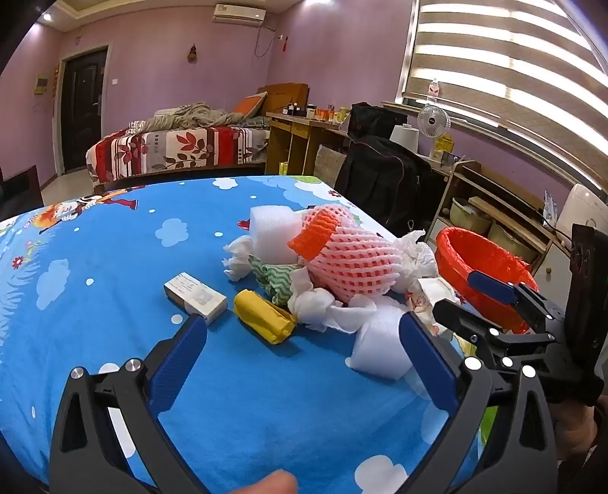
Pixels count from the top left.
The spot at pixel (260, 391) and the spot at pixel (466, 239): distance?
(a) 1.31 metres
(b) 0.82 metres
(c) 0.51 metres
c
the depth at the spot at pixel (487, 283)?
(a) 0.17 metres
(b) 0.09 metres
a
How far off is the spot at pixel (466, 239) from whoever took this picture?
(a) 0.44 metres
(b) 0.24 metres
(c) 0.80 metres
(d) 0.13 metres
a
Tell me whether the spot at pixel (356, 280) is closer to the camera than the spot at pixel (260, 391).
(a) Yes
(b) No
b
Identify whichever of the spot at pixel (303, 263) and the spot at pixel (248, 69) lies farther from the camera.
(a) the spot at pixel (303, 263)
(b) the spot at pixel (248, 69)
b
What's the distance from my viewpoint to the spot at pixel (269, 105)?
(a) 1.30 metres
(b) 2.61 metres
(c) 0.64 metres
b
